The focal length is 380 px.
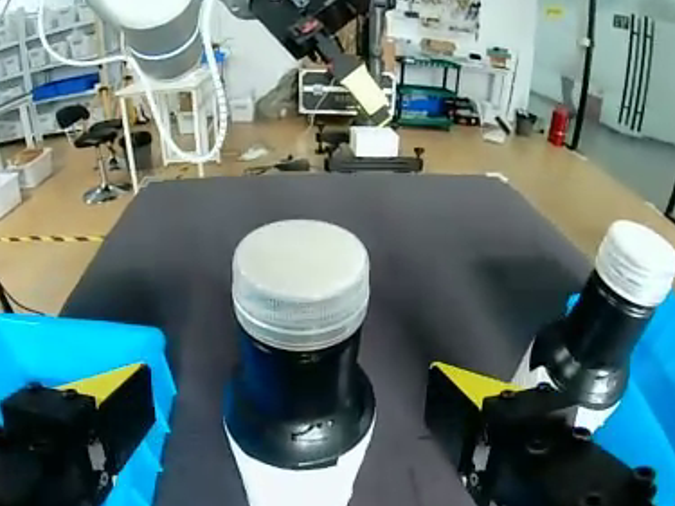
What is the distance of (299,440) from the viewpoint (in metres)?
0.120

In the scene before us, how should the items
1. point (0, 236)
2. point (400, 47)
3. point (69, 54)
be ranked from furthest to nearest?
point (400, 47) > point (69, 54) > point (0, 236)

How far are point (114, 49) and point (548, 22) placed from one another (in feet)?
16.920

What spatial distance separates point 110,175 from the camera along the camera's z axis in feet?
7.777

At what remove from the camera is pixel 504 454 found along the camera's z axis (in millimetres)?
66

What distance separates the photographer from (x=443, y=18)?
12.252 feet

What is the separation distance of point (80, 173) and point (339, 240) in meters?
3.141

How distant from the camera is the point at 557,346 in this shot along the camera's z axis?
6.28 inches

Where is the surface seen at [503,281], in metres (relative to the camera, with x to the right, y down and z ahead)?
(0.200, 0.036, 0.430)

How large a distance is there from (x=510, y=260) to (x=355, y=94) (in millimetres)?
306

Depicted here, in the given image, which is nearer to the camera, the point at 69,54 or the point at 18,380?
the point at 18,380

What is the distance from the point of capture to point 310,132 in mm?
3436

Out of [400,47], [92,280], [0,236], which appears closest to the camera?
[92,280]

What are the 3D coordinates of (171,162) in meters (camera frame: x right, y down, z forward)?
(-1.269, -0.692, 2.682)

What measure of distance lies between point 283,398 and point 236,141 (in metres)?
3.360

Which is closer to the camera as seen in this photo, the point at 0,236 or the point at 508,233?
the point at 508,233

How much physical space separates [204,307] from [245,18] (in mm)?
326

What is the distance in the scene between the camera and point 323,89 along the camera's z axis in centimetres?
338.6

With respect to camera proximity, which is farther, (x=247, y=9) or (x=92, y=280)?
(x=92, y=280)

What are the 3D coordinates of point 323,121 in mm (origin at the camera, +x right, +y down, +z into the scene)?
(-123, -1226, 3412)

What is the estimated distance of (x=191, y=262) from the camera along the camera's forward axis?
0.426 meters

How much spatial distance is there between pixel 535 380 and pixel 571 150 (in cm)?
453.6

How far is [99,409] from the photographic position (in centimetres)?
7.4
